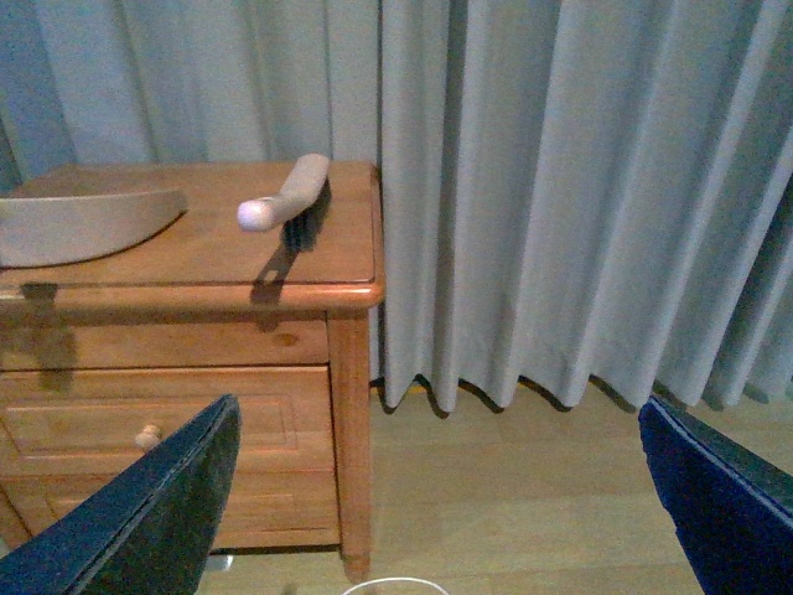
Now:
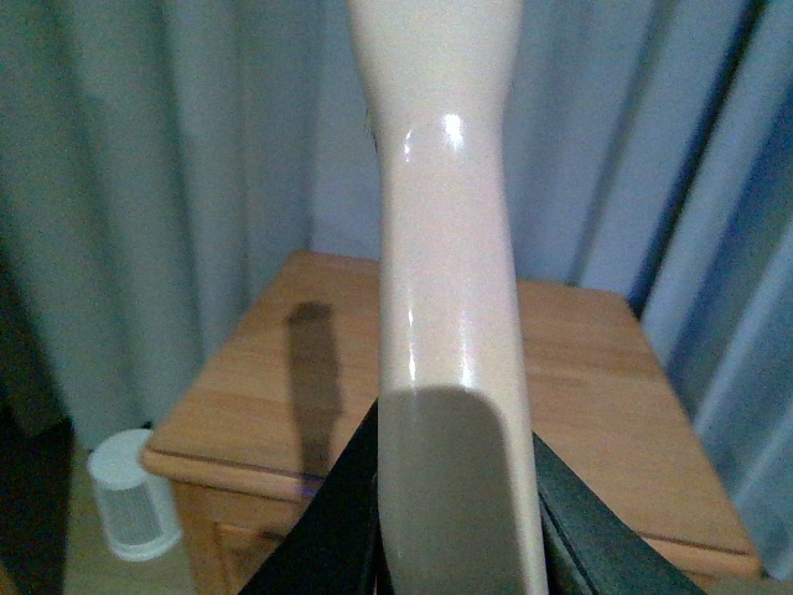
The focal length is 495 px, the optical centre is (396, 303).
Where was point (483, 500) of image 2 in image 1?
moved
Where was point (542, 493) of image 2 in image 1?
on the gripper
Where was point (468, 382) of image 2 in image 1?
moved
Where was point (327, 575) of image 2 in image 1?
on the gripper
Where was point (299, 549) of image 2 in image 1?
on the gripper
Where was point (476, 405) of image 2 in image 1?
moved
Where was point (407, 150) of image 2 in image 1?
out of view
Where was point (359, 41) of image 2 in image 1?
out of view
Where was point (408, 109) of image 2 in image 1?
out of view
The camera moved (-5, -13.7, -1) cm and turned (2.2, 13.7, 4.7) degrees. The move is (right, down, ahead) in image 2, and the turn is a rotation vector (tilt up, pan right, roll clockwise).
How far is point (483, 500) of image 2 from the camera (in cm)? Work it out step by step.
Match in image 1: it moved, so can't triangulate
Estimated depth ≈ 6.7 cm
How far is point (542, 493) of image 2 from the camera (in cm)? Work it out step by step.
Match in image 1: it moves with the camera, so can't triangulate
Estimated depth ≈ 7.2 cm
